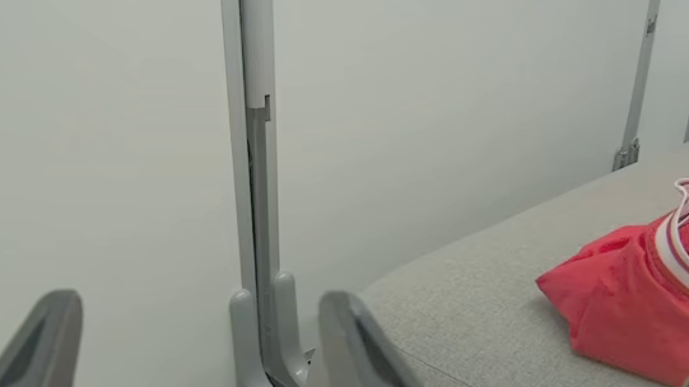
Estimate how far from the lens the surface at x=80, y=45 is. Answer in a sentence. Relative to the camera, the surface at x=80, y=45 sits at a depth of 60.8 centimetres.
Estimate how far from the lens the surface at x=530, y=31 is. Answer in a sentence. Relative to the camera, the surface at x=530, y=31 sits at a depth of 119.1 centimetres.
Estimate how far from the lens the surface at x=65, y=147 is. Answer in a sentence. Relative to the camera, the surface at x=65, y=147 sits at a depth of 61.7 centimetres.
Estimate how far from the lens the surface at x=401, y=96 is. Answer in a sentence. Relative to the camera, the surface at x=401, y=96 sits at a depth of 98.9 centimetres.
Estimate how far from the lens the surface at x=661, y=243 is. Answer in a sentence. Relative to the camera, the surface at x=661, y=243 sits at a depth of 47.7 centimetres.
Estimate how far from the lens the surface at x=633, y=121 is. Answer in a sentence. Relative to the camera, the surface at x=633, y=121 sits at a depth of 156.1 centimetres.
